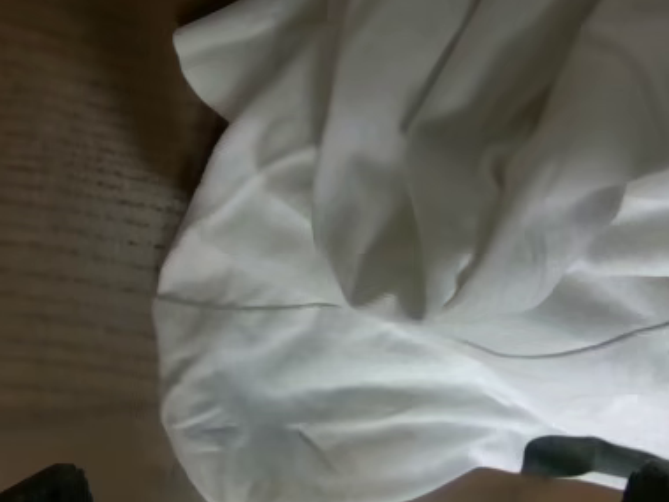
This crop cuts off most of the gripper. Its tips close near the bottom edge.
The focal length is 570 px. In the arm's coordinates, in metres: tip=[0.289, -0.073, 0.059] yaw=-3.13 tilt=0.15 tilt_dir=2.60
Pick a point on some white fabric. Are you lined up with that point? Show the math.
White fabric: pixel (553, 219)
Spot straight below the gripper: (332, 345)
Offset right in the picture: about 0.030 m
Offset up in the picture: about 0.046 m
Picture right, in the arm's axes = (cos(yaw), sin(yaw)) = (cos(-3.13), sin(-3.13)) = (-1.000, -0.012)
Picture up, in the arm's axes = (-sin(yaw), cos(yaw)) = (0.012, -1.000)
Move = offset right * picture right + offset up * picture up = 0.030 * (-1.000, -0.012) + 0.046 * (0.012, -1.000) = (-0.029, -0.046) m
New position = tip + move = (0.289, -0.073) + (-0.029, -0.046) = (0.260, -0.119) m
Distance to move = sqrt((-0.029)^2 + (-0.046)^2) = 0.054 m
Lined up (within 0.02 m)? 0.054 >= 0.02, so no
